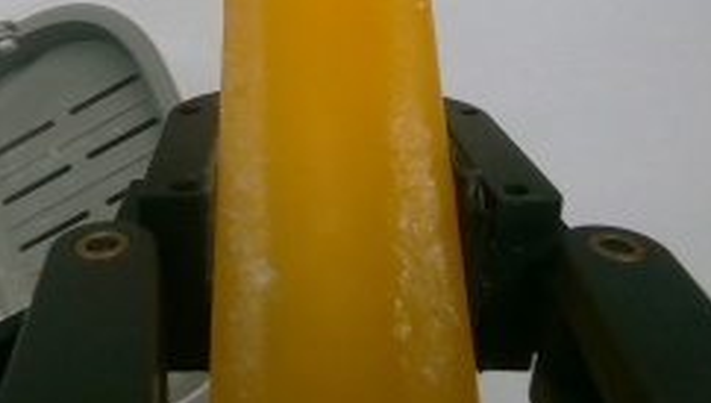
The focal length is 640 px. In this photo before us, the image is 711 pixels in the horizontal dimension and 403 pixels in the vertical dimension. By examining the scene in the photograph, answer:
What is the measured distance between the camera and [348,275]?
0.08 meters

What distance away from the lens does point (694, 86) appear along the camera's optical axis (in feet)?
0.91

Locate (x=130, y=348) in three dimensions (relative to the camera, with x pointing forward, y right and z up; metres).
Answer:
(0.061, -0.022, -0.014)

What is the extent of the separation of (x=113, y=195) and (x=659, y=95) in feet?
0.72

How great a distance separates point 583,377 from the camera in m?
0.08

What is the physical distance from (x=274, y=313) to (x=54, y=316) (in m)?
0.02

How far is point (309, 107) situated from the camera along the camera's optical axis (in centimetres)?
8.4

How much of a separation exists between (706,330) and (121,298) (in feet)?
0.20

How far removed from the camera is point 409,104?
86 millimetres

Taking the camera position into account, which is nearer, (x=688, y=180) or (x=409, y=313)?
(x=409, y=313)

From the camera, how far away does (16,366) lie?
5.7 centimetres

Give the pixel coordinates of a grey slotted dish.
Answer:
(30, 154)

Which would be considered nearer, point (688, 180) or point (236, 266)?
point (236, 266)

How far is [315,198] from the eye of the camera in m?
0.08

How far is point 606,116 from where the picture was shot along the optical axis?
0.27m

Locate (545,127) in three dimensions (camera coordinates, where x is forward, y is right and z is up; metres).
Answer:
(0.261, 0.074, 0.029)

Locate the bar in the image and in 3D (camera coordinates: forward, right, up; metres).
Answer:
[327, 251], at (0.078, -0.004, -0.006)

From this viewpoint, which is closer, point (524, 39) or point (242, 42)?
point (242, 42)

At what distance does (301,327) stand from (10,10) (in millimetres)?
223
